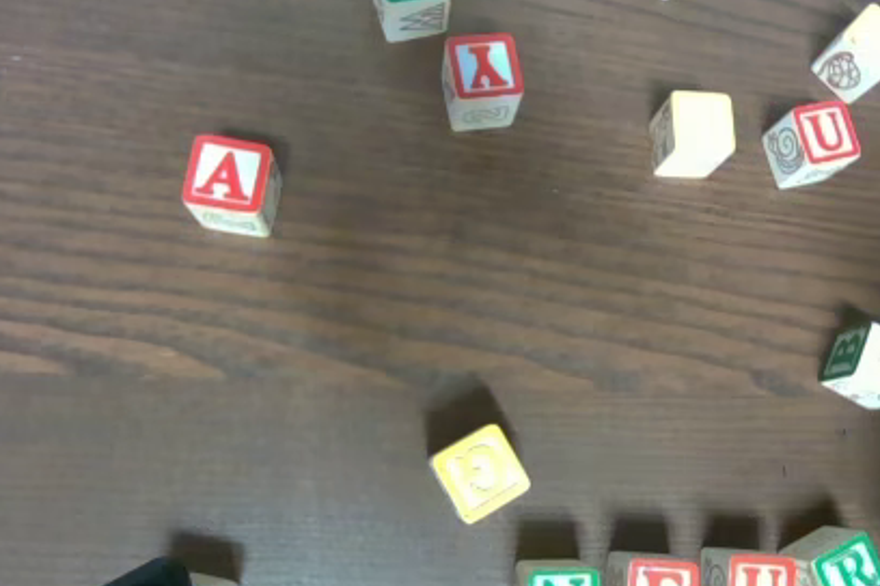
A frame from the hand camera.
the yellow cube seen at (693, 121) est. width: 3.8 centimetres.
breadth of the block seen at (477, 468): 3.1 centimetres.
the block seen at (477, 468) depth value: 27.9 centimetres.
